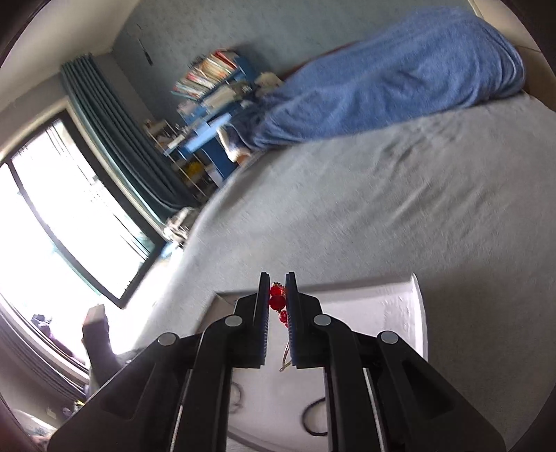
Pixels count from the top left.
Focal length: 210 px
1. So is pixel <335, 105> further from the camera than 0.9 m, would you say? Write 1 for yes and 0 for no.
0
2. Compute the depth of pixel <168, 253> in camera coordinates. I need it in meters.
approx. 1.733 m
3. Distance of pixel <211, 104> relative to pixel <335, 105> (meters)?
approx. 0.762 m
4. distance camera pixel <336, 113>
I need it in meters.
approx. 0.686 m
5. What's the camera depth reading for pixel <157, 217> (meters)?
approx. 1.758 m
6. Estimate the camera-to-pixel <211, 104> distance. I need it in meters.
approx. 1.070 m
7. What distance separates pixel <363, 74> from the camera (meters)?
approx. 0.613 m
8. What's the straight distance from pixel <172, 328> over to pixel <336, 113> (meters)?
approx. 0.825 m
